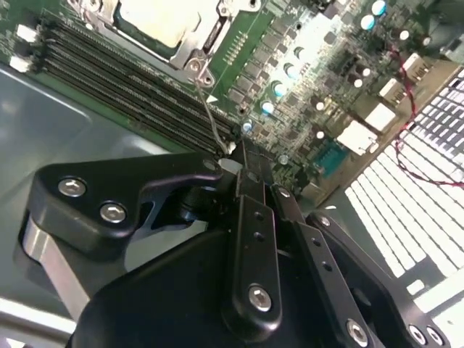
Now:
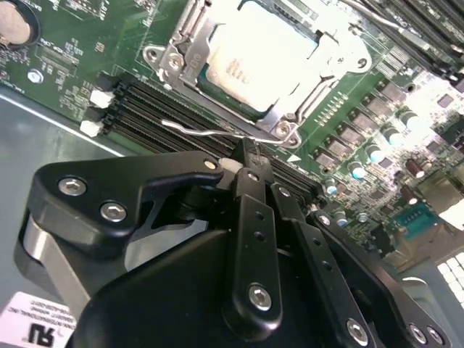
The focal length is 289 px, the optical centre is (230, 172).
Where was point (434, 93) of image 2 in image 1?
[319, 30]
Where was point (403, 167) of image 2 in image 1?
[309, 105]
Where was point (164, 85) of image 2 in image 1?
[86, 26]
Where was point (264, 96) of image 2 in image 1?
[173, 33]
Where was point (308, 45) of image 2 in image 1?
out of view
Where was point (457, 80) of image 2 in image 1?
[324, 8]
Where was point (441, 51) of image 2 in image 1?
out of view
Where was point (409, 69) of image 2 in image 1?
[293, 8]
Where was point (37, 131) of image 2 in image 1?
out of view
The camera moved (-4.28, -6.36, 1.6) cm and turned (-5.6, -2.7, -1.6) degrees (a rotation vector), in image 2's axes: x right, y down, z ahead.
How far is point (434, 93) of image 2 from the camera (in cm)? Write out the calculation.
In image 1: (319, 30)
Lens distortion: small
Without the rotation = (319, 30) rotated by (5.6, 2.7, 1.6) degrees = (344, -7)
Shift in y = -7 − 93 = -100 px
Pixels from centre = -7 − 172 = -179 px
Depth = (focal length × move down − pixels from centre × move ahead) ÷ shift = (289 × (-6.36) − (-179) × 1.6) ÷ (-100) = (-1838.04 − (-286.4)) ÷ (-100) = -1551.64 ÷ (-100) = 15.5 cm
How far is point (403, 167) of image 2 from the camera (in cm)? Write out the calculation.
In image 1: (309, 105)
Lens distortion: small
Without the rotation = (309, 105) rotated by (5.6, 2.7, 1.6) degrees = (329, 76)
Shift in y = 76 − 167 = -91 px
Pixels from centre = 76 − 172 = -96 px
Depth = (focal length × move down − pixels from centre × move ahead) ÷ shift = (289 × (-6.36) − (-96) × 1.6) ÷ (-91) = (-1838.04 − (-153.6)) ÷ (-91) = -1684.44 ÷ (-91) = 18.5 cm
